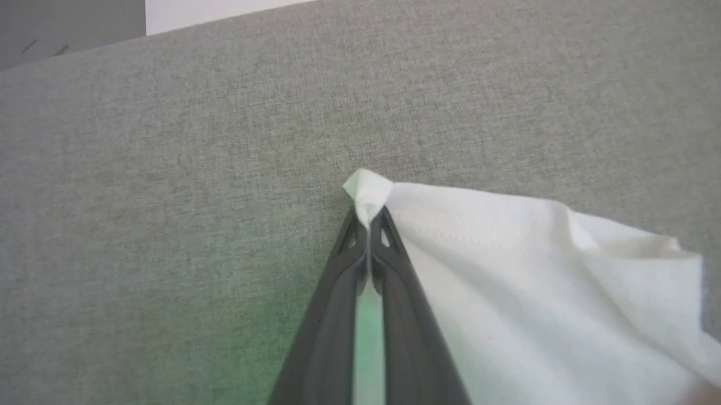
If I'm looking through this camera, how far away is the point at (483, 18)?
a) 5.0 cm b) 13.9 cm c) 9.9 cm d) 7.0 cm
c) 9.9 cm
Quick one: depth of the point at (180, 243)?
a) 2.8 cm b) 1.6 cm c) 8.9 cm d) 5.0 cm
c) 8.9 cm
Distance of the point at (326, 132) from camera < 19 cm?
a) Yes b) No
a) Yes
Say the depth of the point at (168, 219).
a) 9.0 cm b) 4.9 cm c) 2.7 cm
a) 9.0 cm
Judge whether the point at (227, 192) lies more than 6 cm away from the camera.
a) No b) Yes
b) Yes
